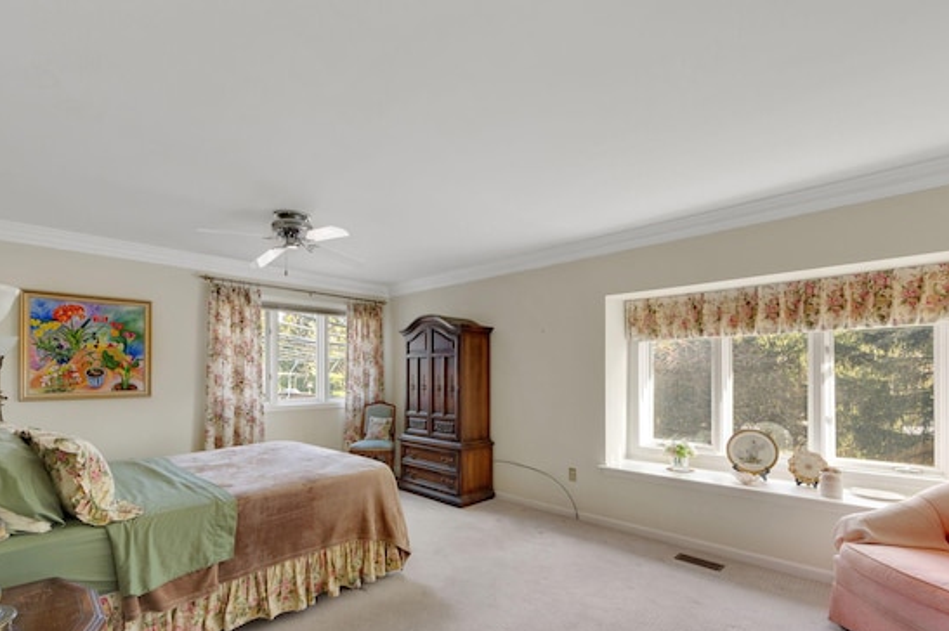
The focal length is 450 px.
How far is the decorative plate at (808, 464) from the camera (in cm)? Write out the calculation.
Endpoints: (788, 466), (828, 467)
True size ≈ 26.8 cm
Size in the image = √((828 - 788)² + (467 - 466)²) = 40 px
Depth = focal length × true size / size in the image = 450 × 26.8 / 40 = 301.5 cm
